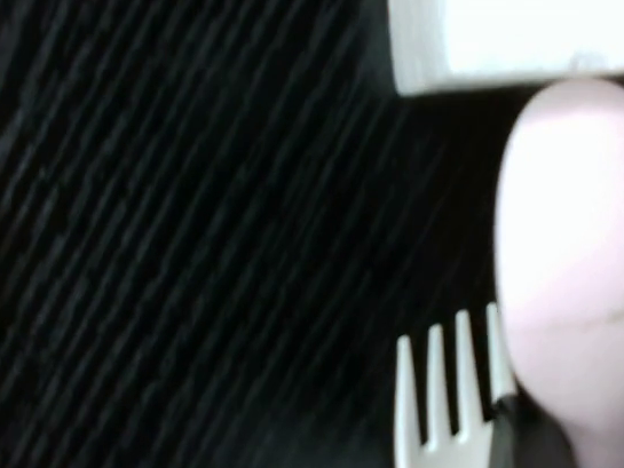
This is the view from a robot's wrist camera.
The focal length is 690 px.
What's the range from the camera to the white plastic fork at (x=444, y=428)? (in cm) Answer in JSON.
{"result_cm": 11.6}
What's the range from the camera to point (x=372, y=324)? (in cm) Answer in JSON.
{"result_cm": 12.0}
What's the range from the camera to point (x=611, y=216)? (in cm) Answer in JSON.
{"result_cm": 10.0}
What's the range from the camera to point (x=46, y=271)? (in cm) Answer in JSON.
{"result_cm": 11.4}
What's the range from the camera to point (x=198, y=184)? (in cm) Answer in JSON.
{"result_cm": 11.3}
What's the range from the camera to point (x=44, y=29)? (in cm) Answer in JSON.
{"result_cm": 10.7}
